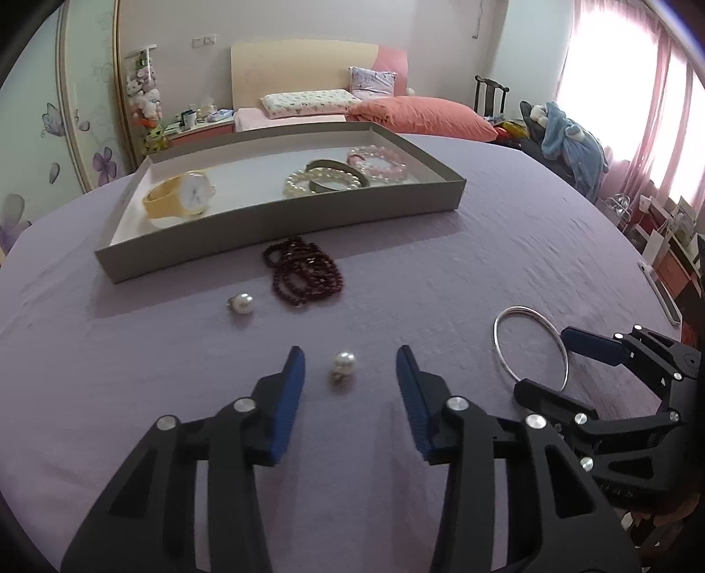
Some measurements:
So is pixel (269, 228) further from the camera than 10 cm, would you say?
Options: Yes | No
Yes

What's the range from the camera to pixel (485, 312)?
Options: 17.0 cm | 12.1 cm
17.0 cm

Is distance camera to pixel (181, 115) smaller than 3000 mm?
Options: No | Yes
Yes

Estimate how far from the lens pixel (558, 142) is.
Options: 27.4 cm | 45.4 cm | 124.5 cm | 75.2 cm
124.5 cm

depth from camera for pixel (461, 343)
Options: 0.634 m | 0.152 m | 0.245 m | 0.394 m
0.152 m

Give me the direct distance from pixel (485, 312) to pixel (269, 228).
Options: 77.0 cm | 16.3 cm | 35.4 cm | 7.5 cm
16.3 cm

